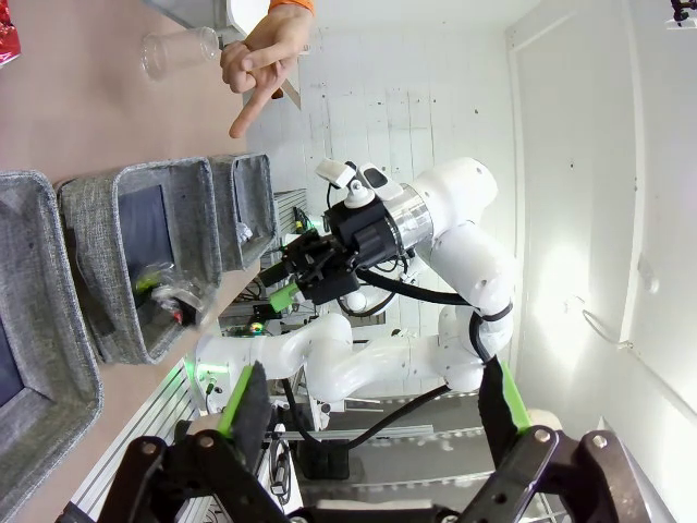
**Question:** Depth estimate for the point at (199, 264), please. I need it in m.
**Answer:** 0.63 m

**Question:** What's the as-the-crow-flies distance from the point at (522, 224) to the point at (570, 119) in m?
**Answer:** 1.31 m

**Question:** For the log: distance between the point at (101, 234) and the point at (264, 41) in m?
**Answer:** 0.27 m

